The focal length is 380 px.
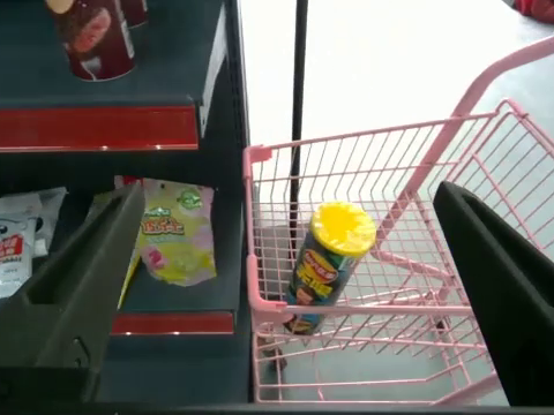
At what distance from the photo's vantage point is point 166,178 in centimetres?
81.8

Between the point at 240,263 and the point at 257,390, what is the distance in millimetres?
402

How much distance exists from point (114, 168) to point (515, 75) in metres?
2.572

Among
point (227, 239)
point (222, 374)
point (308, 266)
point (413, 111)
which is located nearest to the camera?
point (308, 266)

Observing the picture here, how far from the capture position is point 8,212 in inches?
29.01

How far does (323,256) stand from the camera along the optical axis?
40.5 centimetres

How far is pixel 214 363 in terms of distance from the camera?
98.9cm

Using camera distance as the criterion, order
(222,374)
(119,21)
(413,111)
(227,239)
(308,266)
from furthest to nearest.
1. (413,111)
2. (222,374)
3. (227,239)
4. (308,266)
5. (119,21)

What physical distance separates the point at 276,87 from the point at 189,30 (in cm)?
156.8

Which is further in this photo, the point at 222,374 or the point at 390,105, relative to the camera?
the point at 390,105

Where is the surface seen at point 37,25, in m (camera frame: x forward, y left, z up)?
(0.498, 0.327, 0.248)

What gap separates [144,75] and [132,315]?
0.447 meters

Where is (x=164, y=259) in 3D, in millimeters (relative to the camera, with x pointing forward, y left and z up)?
(657, 200, -94)

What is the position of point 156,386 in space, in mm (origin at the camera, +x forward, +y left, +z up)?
(951, 311, -461)

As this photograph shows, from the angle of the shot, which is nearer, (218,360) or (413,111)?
(218,360)

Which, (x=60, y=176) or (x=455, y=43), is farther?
(x=455, y=43)

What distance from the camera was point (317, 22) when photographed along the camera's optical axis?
8.538 feet

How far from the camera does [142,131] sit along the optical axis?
36.1 cm

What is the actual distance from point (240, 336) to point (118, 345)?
0.334 metres

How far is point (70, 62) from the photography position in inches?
14.47

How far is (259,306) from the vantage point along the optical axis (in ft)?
1.426

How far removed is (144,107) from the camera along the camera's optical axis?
1.157 feet

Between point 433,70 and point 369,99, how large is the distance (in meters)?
0.515
